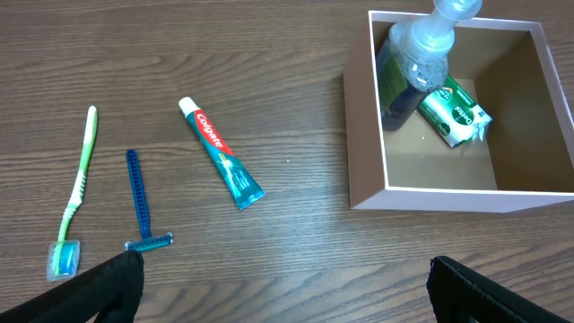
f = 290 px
Question: Of the two sideways gaps around the green packet located at 457,117, is the gap to the left border the smaller one?
Answer: No.

Question: If a scanner moves across this frame right to left, which of the green packet located at 457,117 or the blue razor located at 150,243 gets scanned earlier?
Answer: The green packet.

Question: After the blue razor located at 150,243 and the toothpaste tube located at 247,192 trade places, the toothpaste tube located at 247,192 ends up on which side of where it started in the image, right or left?
Answer: Left.

Question: In which direction, leftward or rightward from the camera, would a sideways sweep of the toothpaste tube located at 247,192 bring it into contact with the green toothbrush located at 65,248?
Answer: Leftward.

Question: Turn the image a quarter turn anticlockwise: which of the toothpaste tube located at 247,192 or the green packet located at 457,117 is then nearer the left-hand edge?
Answer: The green packet.

